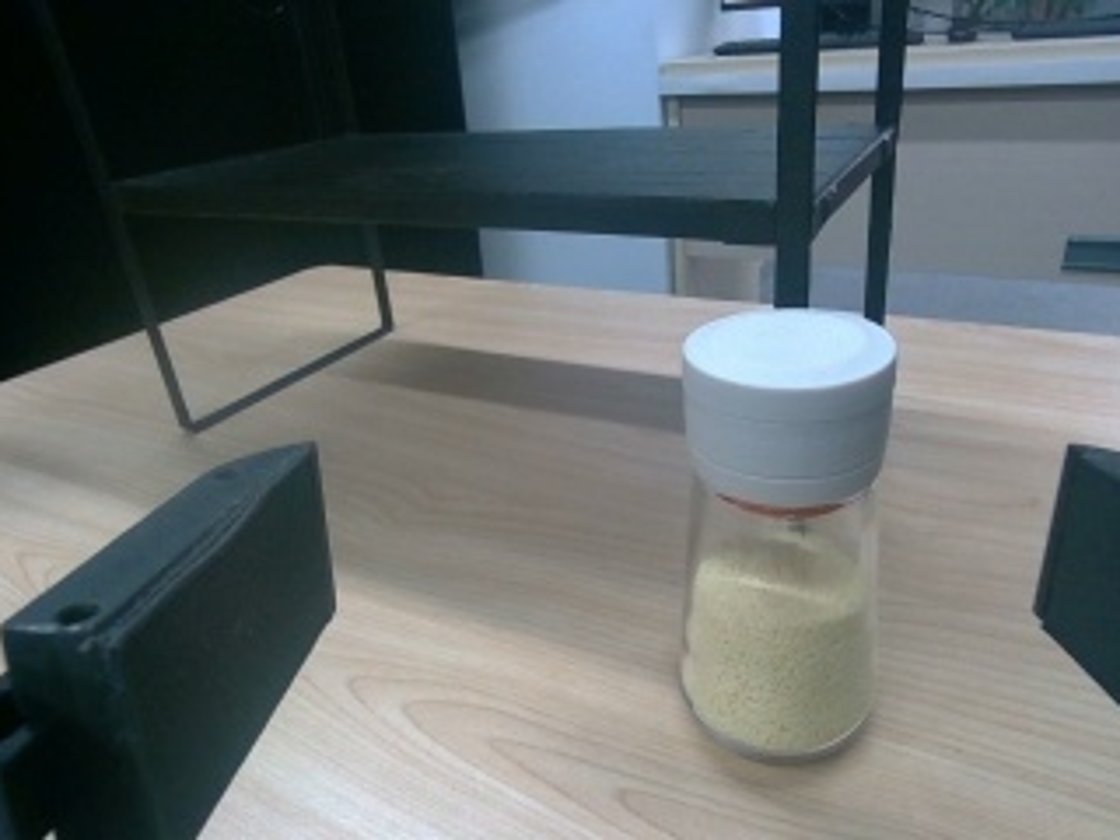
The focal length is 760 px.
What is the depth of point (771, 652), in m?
0.243
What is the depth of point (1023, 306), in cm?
175.6
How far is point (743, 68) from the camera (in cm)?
160.1
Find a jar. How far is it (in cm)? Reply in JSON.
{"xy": [789, 369], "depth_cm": 20.9}
